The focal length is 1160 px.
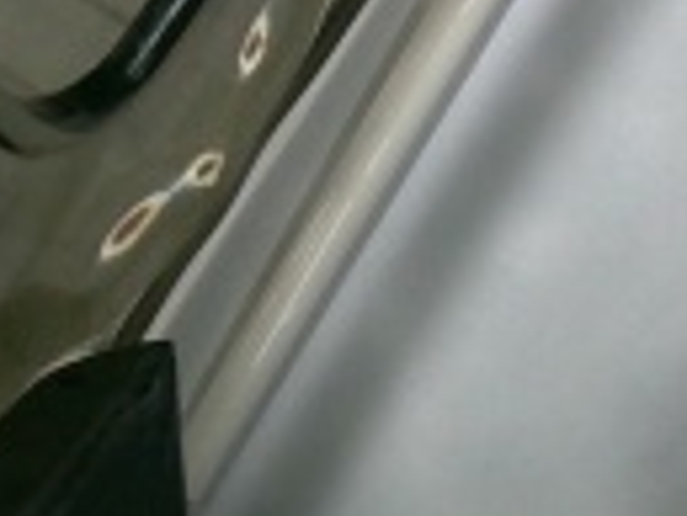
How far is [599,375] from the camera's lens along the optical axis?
0.10 m

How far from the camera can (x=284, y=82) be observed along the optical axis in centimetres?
10.4

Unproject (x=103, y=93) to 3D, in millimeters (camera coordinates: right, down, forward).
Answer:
(-15, -10, 77)

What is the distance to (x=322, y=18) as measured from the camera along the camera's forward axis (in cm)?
10.4

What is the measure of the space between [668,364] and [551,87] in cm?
2.9

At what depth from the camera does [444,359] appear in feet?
0.35

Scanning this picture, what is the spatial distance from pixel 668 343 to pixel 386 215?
29 millimetres

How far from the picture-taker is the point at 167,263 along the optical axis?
0.10 m

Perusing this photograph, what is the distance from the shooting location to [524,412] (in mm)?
104

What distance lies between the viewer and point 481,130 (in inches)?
4.33

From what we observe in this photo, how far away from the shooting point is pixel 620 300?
0.10 m

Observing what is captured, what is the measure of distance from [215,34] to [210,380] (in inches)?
1.42

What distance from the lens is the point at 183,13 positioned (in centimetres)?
8.0

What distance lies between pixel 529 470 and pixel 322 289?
0.03 metres

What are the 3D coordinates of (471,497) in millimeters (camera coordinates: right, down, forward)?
(12, 22, 103)

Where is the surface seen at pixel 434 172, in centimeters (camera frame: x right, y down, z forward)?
(0.9, -0.8, 11.0)

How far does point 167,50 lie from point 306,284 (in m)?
0.03
